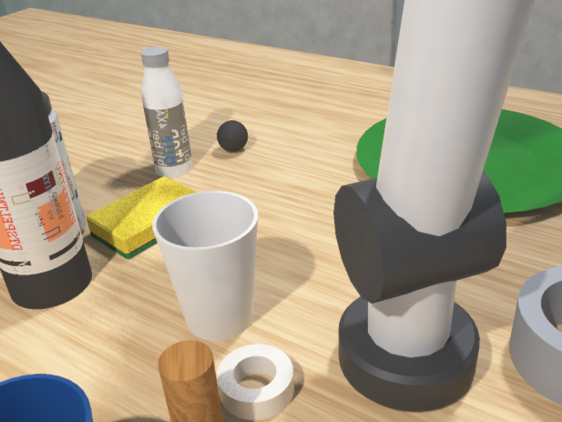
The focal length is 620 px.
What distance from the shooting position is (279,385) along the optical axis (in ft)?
1.473

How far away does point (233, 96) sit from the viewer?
37.59 inches

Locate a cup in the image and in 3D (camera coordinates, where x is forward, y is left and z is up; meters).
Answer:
(210, 270), at (0.464, 0.052, -0.044)

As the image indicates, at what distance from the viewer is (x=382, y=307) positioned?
1.418 feet

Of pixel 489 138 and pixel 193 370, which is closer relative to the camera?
pixel 489 138

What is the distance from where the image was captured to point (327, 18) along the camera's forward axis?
2.643 meters

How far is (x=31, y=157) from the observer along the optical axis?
494 mm

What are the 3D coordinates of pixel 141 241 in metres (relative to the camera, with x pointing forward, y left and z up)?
(0.621, 0.139, -0.030)

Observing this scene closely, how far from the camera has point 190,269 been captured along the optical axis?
18.30 inches

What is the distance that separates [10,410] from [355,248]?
231mm

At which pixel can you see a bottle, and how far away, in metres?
(165, 115), 0.708 metres

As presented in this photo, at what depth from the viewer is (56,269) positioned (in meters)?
0.548

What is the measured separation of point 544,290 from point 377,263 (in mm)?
172

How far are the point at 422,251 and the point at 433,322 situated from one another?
0.237ft

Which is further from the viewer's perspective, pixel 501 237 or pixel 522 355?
pixel 522 355

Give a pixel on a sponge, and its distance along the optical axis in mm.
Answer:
(134, 217), 635 mm

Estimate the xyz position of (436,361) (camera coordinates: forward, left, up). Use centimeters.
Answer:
(43.9, -10.9, -10.6)

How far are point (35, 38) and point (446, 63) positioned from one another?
1162mm

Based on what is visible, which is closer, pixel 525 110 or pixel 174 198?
pixel 174 198

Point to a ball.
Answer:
(232,136)

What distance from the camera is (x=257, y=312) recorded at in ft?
1.782
